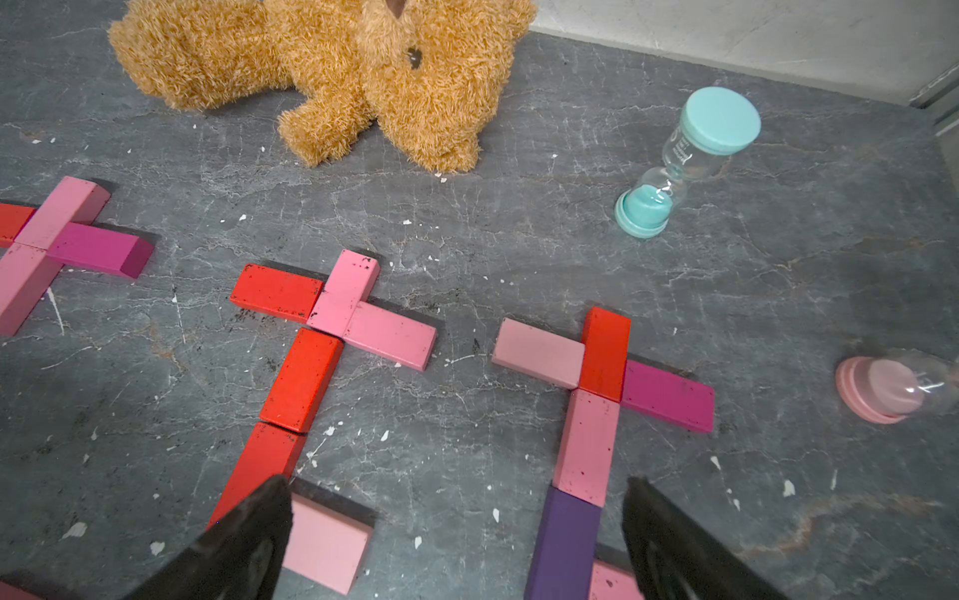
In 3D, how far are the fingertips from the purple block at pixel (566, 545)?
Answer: Around 14.3 centimeters to the purple block at pixel (566, 545).
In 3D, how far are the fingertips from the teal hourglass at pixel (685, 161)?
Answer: Around 23.7 centimeters to the teal hourglass at pixel (685, 161).
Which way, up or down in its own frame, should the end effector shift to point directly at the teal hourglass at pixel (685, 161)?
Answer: To aim directly at the teal hourglass at pixel (685, 161), the end effector must shift, in its own frame, up.
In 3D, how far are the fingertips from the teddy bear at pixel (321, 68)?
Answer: Around 31.3 centimeters to the teddy bear at pixel (321, 68).
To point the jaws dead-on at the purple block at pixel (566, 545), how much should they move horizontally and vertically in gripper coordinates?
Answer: The sideways and vertical offset from the gripper's axis to the purple block at pixel (566, 545) is 6.0 centimeters right and 11.8 centimeters down.
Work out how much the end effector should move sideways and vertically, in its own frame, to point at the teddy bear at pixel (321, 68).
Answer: In the tool frame, pointing the fingers straight at the teddy bear at pixel (321, 68) calls for a shift of 11.8 centimeters left and 12.4 centimeters up.
